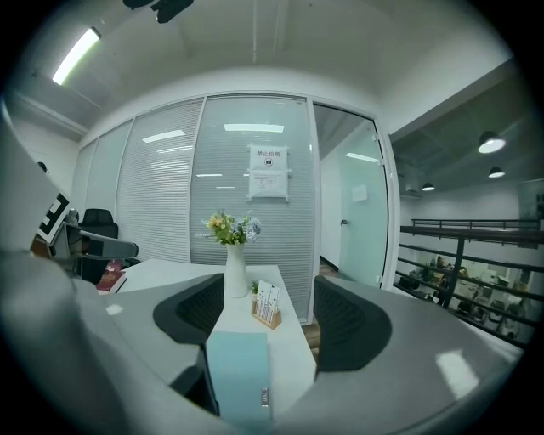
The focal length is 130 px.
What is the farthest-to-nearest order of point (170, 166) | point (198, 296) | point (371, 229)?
1. point (371, 229)
2. point (170, 166)
3. point (198, 296)

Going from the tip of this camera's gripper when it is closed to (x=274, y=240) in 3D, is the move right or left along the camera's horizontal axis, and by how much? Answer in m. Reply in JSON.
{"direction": "right", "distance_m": 0.045}

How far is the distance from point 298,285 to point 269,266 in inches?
17.00

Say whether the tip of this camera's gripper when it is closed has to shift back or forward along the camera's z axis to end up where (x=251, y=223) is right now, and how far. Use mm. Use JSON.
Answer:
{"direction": "forward", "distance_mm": 375}

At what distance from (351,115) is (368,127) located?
0.27m

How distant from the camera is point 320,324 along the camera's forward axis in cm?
7.0

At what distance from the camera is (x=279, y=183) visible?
3.306ft

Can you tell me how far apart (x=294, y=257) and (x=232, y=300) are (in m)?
0.68

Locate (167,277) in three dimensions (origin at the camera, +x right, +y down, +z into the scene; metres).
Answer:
(-0.562, 0.347, 0.555)

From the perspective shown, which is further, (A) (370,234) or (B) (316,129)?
(A) (370,234)

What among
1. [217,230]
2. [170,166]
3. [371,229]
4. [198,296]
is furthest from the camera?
[371,229]

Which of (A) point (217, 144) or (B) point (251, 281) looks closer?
(B) point (251, 281)

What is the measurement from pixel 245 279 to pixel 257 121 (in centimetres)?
122.6

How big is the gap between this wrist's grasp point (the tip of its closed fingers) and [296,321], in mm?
376

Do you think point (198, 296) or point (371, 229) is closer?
point (198, 296)

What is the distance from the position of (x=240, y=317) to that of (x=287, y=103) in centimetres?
161.4

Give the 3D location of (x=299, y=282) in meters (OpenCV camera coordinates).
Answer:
(0.255, 0.592, 1.025)

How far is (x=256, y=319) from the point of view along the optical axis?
347 mm

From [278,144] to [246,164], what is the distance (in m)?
0.33

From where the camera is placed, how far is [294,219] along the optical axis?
102.6 centimetres

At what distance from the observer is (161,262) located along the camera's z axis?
2.442ft

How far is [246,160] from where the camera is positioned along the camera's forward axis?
3.297 feet

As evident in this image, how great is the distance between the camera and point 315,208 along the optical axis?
101.5cm

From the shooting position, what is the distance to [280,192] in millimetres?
1009

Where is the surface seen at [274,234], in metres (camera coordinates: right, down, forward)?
(0.038, 0.165, 1.017)

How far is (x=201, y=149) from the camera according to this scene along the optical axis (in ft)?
3.23

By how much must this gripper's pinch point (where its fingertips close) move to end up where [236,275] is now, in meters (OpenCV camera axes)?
(-0.124, 0.188, 0.361)
